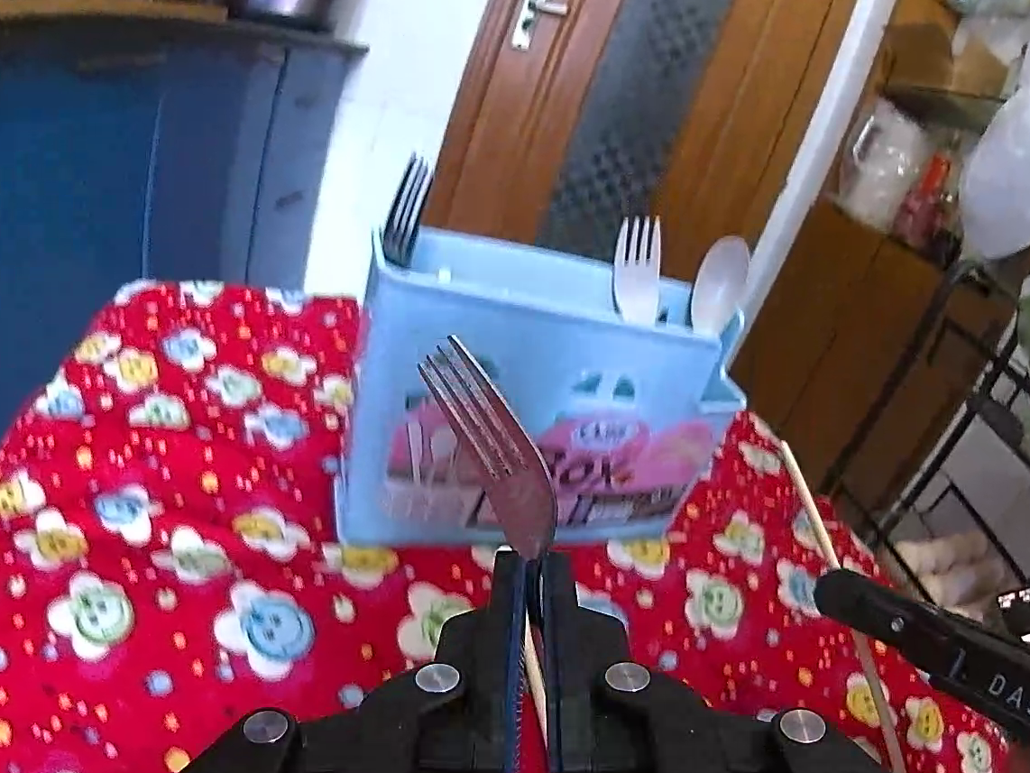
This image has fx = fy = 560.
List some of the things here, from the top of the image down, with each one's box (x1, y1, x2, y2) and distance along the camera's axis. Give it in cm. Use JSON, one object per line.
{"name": "red bottle", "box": [892, 151, 952, 250], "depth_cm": 89.0}
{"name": "light blue plastic box", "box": [336, 229, 746, 547], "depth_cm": 24.1}
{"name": "white plastic spoon", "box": [690, 236, 750, 337], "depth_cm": 28.3}

